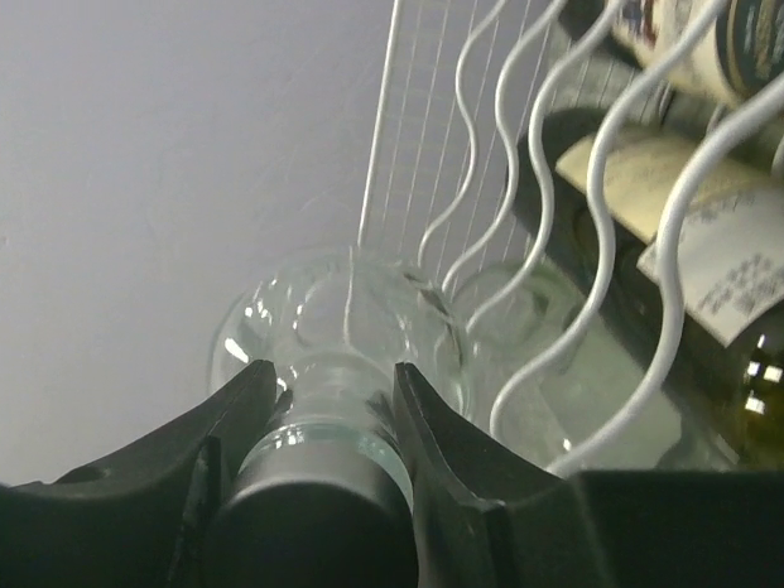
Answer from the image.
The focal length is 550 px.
If the gripper needs to retreat from the wine bottle at (778,360), does it go right or left from the camera's viewpoint? Left
Nudging the wine bottle at (778,360) so it sits further from the image's vertical centre line means moving it which way, left or right? Right
